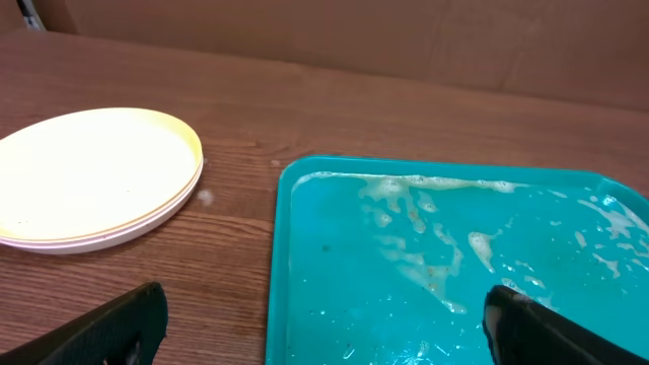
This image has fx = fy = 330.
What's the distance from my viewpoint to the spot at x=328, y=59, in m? 0.583 m
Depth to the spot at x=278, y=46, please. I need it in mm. 575 mm
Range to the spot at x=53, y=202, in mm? 285 mm
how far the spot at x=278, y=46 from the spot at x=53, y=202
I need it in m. 0.418 m
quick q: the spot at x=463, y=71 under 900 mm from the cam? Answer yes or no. yes
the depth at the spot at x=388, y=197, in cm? 34.0 cm
